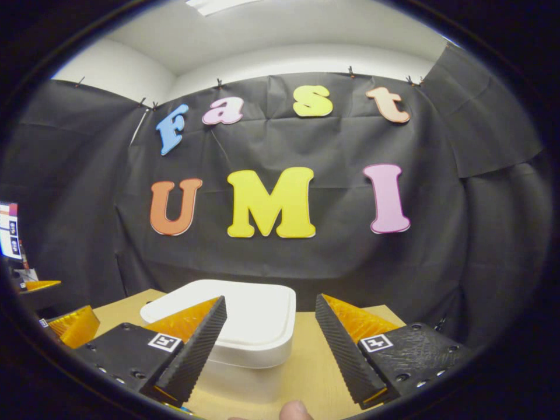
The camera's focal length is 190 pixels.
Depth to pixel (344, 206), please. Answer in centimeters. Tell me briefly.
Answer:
The range from the camera to pixel (344, 206) is 66.9 centimeters.
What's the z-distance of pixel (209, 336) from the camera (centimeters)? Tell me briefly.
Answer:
The depth of pixel (209, 336) is 9.0 centimeters.
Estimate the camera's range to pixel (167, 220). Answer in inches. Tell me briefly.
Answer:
The camera sees pixel (167, 220) at a depth of 30.5 inches.
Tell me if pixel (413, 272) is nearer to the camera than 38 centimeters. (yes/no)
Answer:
no
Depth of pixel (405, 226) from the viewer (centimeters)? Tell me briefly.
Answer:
The camera is separated from pixel (405, 226) by 58.6 centimeters.
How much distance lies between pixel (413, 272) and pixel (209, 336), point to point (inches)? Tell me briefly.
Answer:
The 3D distance between pixel (413, 272) and pixel (209, 336) comes to 31.3 inches.
